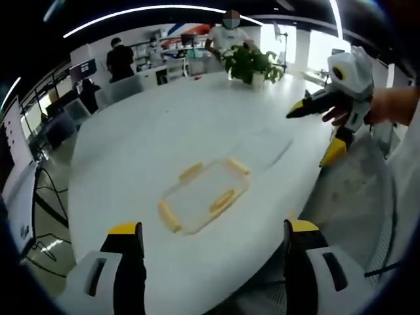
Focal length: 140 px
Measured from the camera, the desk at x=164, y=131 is 446 mm away.
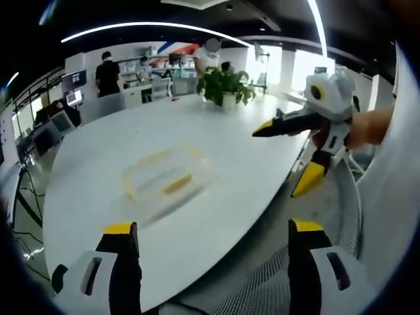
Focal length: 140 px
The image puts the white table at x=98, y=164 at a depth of 365 mm.
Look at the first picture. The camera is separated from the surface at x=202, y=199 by 268 mm.
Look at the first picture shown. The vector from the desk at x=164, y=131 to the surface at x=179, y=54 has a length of 4670 mm.
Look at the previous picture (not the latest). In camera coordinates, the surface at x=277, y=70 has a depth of 668 mm.
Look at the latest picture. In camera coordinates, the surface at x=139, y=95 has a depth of 2361 mm.
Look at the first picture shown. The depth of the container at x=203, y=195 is 274 mm.
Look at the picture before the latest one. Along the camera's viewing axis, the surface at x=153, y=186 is 290 mm out.
